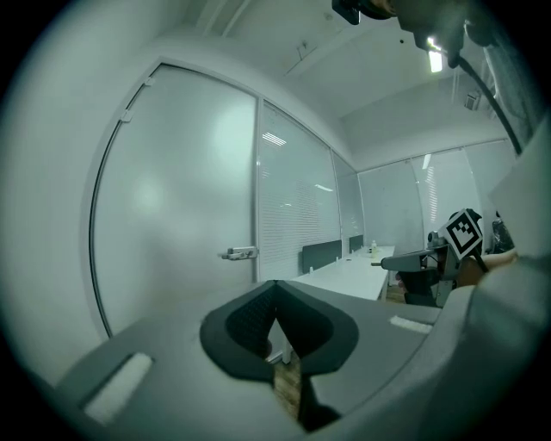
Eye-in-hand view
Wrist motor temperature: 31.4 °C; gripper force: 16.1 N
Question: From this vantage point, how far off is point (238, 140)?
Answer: about 781 mm

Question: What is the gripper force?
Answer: The gripper force is 16.1 N.

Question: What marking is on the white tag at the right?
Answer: It has a black and white square pattern, like a fiducial marker.

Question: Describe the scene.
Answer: This is a wide-angle view of a white office-like room with frosted glass panels and a door on the left. A long white table runs toward the back, with robotic equipment to the right. Dark gripper fingers are in the foreground.

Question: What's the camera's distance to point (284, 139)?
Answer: about 1075 mm

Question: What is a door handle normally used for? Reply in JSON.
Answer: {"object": "door handle", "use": "opening and closing a door"}

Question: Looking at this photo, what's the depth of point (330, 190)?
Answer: about 1496 mm

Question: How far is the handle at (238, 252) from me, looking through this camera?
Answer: about 680 mm

